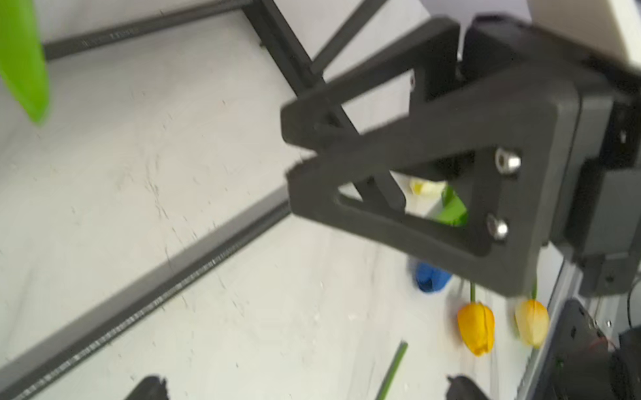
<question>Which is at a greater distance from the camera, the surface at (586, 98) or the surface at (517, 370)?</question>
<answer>The surface at (517, 370).</answer>
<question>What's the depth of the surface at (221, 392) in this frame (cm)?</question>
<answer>Roughly 32.2 centimetres.</answer>
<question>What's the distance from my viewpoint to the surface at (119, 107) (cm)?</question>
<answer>Roughly 34.1 centimetres.</answer>
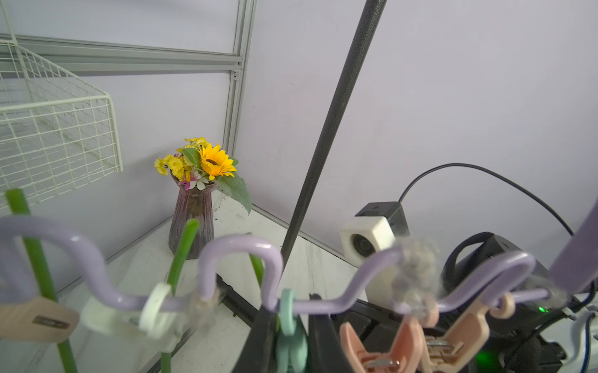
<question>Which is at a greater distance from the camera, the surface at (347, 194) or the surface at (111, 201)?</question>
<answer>The surface at (347, 194).</answer>
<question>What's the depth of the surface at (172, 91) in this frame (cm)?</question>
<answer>Roughly 46.5 centimetres.</answer>
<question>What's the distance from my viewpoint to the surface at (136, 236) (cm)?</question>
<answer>Roughly 54.1 centimetres.</answer>
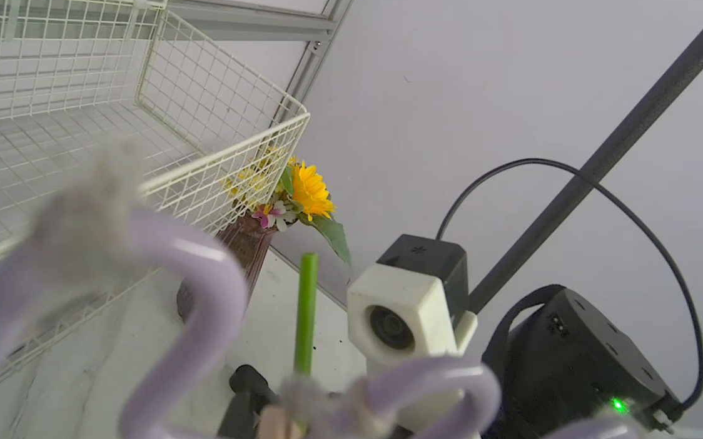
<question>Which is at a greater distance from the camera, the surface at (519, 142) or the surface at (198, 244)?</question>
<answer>The surface at (519, 142).</answer>
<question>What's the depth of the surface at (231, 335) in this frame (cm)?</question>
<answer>Roughly 6.3 centimetres.</answer>
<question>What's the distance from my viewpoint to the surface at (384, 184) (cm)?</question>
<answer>Roughly 78.1 centimetres.</answer>
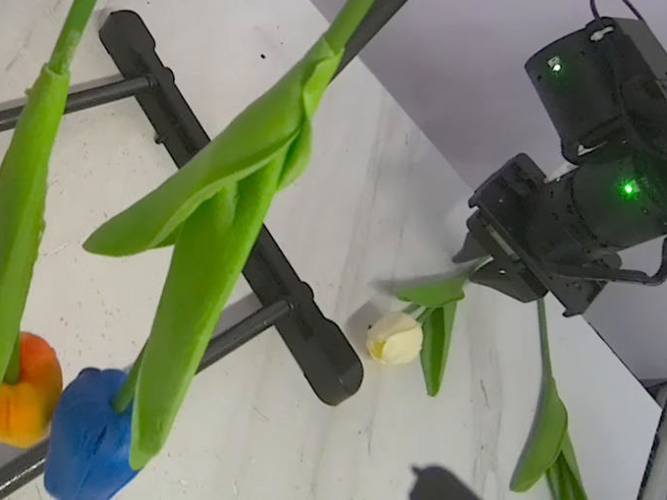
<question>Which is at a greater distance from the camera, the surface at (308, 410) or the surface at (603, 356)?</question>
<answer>The surface at (603, 356).</answer>
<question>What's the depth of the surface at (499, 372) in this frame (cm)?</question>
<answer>Roughly 61.2 centimetres.</answer>
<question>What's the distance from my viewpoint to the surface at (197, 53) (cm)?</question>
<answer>Roughly 55.9 centimetres.</answer>
